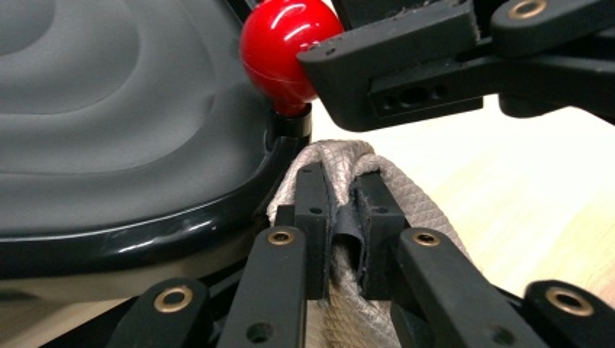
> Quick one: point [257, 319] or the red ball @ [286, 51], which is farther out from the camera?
The red ball @ [286, 51]
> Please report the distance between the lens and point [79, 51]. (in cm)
10.9 cm
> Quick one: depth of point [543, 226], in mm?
229 mm
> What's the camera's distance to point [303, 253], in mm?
64 mm
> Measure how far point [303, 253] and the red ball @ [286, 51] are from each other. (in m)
0.048 m
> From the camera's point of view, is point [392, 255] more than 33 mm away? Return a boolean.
True
